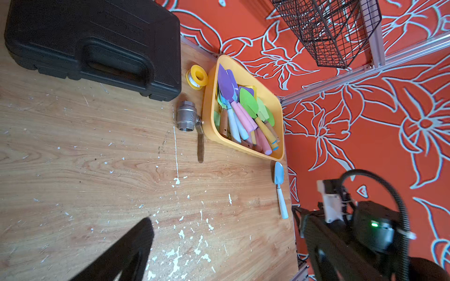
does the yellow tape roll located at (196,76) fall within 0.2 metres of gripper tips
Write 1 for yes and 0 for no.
0
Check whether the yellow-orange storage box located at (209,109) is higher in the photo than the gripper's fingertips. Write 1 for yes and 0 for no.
1.
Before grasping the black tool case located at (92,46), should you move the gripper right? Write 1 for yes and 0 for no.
0
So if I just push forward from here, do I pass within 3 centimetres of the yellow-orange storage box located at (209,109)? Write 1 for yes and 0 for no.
0
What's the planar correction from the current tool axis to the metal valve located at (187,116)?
Aligning the claw with the metal valve located at (187,116) in gripper coordinates takes 9.4 centimetres to the left and 4.0 centimetres down.
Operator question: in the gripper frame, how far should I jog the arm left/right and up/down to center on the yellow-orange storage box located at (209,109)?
Move 4.6 centimetres to the left and 3.6 centimetres down.
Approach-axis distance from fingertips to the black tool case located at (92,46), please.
The black tool case located at (92,46): 22.3 centimetres.
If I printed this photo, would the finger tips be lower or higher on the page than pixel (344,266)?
The finger tips are higher in the photo.
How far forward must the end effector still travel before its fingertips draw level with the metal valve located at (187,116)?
28.4 centimetres.
